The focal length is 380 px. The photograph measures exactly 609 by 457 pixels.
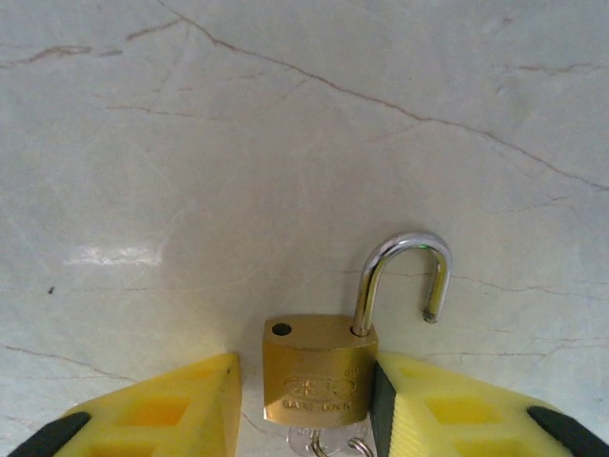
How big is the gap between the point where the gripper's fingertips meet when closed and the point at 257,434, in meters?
0.027

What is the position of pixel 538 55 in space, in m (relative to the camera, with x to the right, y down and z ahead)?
(0.041, -0.030, 0.064)

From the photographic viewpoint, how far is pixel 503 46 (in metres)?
0.064

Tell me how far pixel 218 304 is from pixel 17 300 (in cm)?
4.5

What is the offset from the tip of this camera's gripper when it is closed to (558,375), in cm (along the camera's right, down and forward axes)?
(6.5, 0.2, 0.2)

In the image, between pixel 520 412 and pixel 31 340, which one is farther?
pixel 31 340

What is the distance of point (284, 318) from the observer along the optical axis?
86 mm

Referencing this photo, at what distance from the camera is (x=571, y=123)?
6.9cm

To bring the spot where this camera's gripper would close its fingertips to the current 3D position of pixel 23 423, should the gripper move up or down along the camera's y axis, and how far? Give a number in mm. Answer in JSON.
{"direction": "down", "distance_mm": 17}

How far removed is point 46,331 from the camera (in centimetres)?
8.8

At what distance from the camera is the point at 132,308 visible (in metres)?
0.085

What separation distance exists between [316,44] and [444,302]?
0.061 meters

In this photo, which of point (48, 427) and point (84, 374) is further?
point (84, 374)

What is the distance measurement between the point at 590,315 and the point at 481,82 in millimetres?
63

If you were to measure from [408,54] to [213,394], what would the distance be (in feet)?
0.232

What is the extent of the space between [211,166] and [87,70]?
0.026 m

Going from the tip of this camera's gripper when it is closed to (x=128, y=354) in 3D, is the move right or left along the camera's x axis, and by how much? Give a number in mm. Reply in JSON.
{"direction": "left", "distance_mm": 43}

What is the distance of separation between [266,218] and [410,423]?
45 millimetres

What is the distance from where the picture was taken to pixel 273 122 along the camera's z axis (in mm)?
69

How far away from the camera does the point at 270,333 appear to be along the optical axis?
0.274 feet

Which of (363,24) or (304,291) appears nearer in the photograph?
(363,24)

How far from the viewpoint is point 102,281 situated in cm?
8.2

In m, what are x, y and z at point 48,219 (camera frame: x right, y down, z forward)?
(-0.052, -0.002, 0.076)

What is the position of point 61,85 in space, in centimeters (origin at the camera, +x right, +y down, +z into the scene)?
(-4.2, -2.6, 6.5)

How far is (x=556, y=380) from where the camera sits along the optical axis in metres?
0.096
